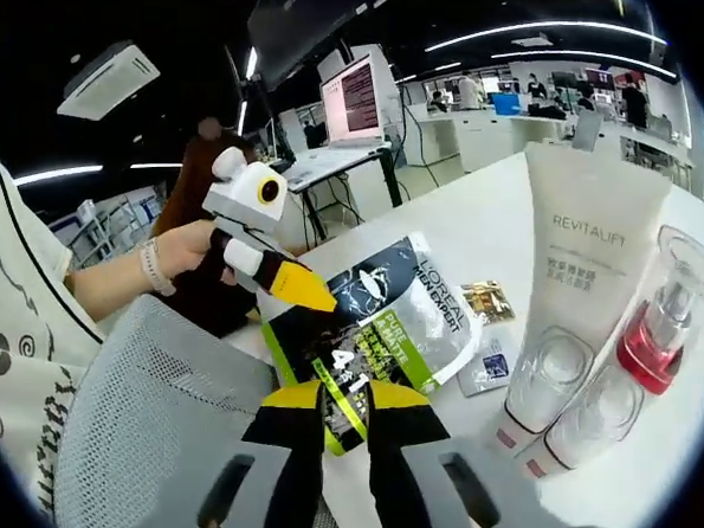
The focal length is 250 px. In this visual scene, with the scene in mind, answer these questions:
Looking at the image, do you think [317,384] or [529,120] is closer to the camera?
[317,384]

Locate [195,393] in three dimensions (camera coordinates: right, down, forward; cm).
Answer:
(-14.5, 12.0, 17.7)

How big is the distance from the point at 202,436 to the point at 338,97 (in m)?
0.801

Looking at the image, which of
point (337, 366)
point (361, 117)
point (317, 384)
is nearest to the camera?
point (317, 384)

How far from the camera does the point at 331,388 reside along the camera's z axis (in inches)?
5.98

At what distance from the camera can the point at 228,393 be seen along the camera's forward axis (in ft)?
0.683

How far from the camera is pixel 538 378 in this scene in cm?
6.6

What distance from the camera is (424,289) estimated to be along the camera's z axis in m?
0.178

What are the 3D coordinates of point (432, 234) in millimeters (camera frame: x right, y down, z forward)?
(135, -49, 403)

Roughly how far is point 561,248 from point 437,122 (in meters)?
3.539

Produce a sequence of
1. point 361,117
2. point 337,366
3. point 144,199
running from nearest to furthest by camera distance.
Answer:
point 337,366, point 361,117, point 144,199

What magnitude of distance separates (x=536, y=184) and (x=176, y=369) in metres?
0.281

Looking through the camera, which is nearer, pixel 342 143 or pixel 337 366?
pixel 337 366

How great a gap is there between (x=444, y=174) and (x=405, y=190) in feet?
1.964

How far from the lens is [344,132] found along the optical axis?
66.8cm

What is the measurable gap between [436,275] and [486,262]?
16.6cm

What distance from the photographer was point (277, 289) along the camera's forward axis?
174 millimetres

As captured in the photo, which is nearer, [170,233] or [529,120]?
[170,233]

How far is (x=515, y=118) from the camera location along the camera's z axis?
1.722 m

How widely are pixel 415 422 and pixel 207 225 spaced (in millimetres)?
234

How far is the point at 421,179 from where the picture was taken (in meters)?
2.854

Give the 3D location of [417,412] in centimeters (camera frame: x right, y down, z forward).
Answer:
(2.4, 5.4, 7.7)

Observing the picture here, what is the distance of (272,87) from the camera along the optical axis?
668 millimetres
